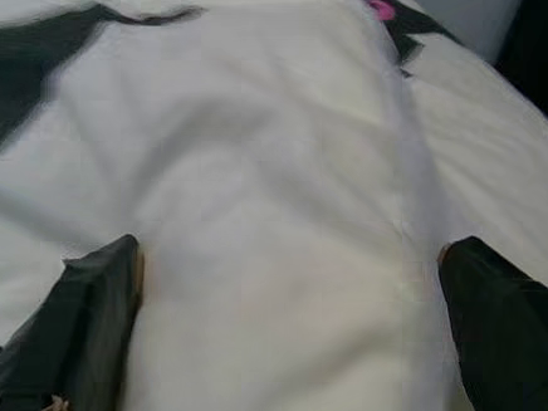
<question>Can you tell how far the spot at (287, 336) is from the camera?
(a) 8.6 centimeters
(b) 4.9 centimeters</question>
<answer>a</answer>
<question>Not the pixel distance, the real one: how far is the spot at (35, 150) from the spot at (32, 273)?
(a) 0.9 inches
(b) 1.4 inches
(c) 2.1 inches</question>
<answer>b</answer>
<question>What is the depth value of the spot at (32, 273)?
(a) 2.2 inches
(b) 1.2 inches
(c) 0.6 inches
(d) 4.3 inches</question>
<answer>d</answer>
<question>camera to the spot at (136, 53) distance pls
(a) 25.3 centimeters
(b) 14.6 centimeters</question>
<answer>b</answer>
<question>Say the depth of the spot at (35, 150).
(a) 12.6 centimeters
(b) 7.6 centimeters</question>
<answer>a</answer>
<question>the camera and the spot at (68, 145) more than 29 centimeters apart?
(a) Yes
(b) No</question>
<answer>b</answer>
